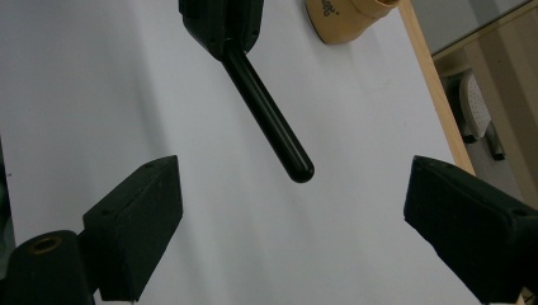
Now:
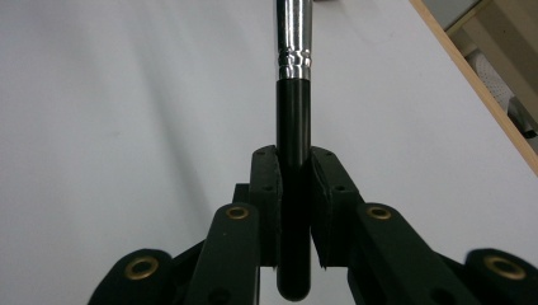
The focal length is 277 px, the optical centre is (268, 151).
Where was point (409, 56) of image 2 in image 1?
[398, 104]
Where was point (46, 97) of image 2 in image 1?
[85, 135]
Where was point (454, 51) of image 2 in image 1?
[441, 95]
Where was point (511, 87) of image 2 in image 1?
[491, 114]
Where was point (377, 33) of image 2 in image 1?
[375, 79]
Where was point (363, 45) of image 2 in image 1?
[360, 91]
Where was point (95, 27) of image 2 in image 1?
[129, 65]
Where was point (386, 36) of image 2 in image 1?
[382, 82]
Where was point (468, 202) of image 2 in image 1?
[414, 245]
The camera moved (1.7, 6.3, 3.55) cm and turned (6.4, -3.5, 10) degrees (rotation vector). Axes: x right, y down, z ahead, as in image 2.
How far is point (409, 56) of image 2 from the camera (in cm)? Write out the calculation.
In image 1: (398, 104)
Lens distortion: small
With the camera's turn undone = (398, 104) rotated by (-6.4, 3.5, -10) degrees = (409, 111)
Disparity in y = 111 - 56 = 55 px
Pixels from centre = 111 - 151 = -40 px
Depth = (focal length · move down - pixels from centre · move ahead) / disparity = (277 · 6.3 - (-40) · 3.55) / 55 = (1745.1 - (-142)) / 55 = 1887.1 / 55 = 34.3 cm
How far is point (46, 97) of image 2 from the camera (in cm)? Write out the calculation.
In image 1: (85, 135)
Lens distortion: small
With the camera's turn undone = (85, 135) rotated by (-6.4, 3.5, -10) degrees = (110, 195)
Disparity in y = 195 - 97 = 98 px
Pixels from centre = 195 - 151 = 44 px
Depth = (focal length · move down - pixels from centre · move ahead) / disparity = (277 · 6.3 - 44 · 3.55) / 98 = (1745.1 - 156.2) / 98 = 1588.9 / 98 = 16.2 cm
